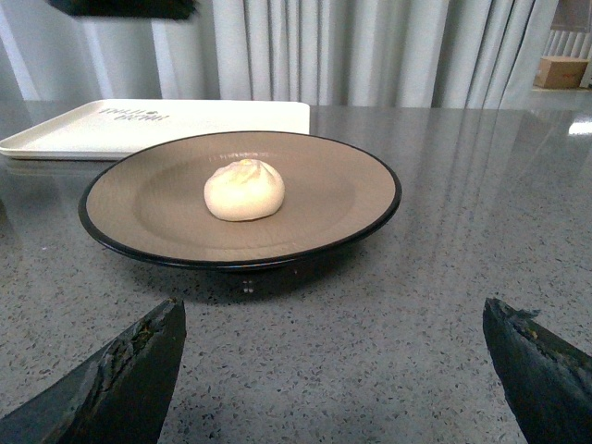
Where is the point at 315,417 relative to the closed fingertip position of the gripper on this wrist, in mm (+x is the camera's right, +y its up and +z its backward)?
(1, -63, -64)

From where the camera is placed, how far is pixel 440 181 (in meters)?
0.398

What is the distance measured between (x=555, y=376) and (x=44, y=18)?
883mm

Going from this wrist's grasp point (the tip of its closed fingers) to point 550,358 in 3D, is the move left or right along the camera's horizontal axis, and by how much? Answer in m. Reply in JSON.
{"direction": "right", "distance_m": 0.045}

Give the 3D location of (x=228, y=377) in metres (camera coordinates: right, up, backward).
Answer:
(-0.033, -0.075, -0.181)

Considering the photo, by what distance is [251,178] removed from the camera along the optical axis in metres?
0.255

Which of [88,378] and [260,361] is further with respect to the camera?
[260,361]

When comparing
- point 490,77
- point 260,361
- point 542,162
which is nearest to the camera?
point 260,361

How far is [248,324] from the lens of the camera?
21.3cm

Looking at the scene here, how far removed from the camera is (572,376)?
2.80 inches

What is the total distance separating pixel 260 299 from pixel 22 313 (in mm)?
142

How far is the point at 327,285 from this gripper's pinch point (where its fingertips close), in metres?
0.144

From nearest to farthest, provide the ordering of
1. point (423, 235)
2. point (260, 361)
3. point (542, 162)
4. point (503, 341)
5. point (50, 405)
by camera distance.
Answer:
point (50, 405)
point (503, 341)
point (260, 361)
point (423, 235)
point (542, 162)

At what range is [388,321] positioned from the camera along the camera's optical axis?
21.6 cm

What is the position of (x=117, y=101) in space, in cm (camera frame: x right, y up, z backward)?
(-33.6, 23.7, -69.0)

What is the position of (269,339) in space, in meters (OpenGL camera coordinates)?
(-0.015, -0.062, -0.203)

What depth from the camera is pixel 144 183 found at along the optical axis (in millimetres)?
287

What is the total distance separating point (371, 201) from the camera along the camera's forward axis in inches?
10.04

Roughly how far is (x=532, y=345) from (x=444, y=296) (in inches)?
6.40

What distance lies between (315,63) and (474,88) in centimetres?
29.7

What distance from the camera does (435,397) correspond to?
6.83 inches

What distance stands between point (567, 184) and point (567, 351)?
15.92 inches

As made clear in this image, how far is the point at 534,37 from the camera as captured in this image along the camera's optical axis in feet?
2.043

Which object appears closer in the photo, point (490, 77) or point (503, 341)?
point (503, 341)

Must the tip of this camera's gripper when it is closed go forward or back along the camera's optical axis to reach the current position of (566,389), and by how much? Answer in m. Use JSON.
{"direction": "back", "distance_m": 0.028}

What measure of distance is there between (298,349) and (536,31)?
70.7 centimetres

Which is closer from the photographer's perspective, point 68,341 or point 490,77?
point 68,341
